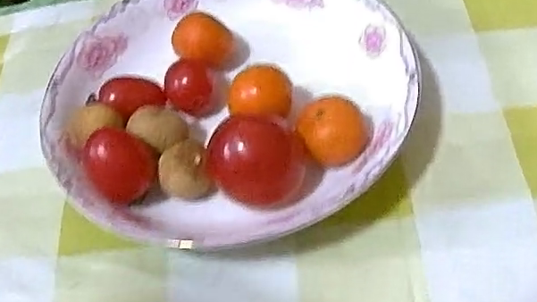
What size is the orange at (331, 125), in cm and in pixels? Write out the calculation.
Physical size ~ 3.1 cm
Endpoints: (316, 100), (352, 160)
Size in pixels = sqrt((352 - 316)**2 + (160 - 100)**2) = 70 px
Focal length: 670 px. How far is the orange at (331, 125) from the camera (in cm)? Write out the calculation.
Depth = focal length * physical size / size in pixels = 670 * 3.1 / 70 = 29.7 cm
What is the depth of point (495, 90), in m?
0.331
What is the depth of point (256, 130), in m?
0.277
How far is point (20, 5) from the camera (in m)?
0.416
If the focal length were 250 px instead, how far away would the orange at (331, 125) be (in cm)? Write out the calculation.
Depth = focal length * physical size / size in pixels = 250 * 3.1 / 70 = 11.1 cm
